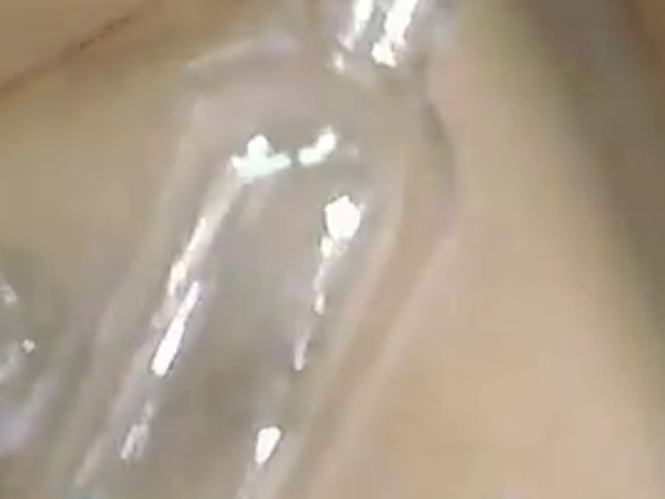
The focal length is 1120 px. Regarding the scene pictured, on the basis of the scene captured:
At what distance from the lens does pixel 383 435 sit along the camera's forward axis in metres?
0.17

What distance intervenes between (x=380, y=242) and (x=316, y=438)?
0.105ft

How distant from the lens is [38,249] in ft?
0.58

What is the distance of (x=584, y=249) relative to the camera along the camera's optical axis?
0.16 metres

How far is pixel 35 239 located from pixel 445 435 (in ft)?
0.24

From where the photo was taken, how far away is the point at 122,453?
179 millimetres

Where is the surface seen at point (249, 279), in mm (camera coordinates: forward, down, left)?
(173, 5, 13)

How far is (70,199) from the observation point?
6.95 inches

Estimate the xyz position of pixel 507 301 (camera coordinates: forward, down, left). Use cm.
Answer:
(16.7, 0.8, -2.5)

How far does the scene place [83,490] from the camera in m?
0.18

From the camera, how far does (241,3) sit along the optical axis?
0.554ft

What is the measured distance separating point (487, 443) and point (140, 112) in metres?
0.07

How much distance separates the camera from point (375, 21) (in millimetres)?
166

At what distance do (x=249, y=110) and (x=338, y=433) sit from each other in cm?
5.1

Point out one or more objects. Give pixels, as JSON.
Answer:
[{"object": "clear plastic bottle", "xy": [259, 306]}]
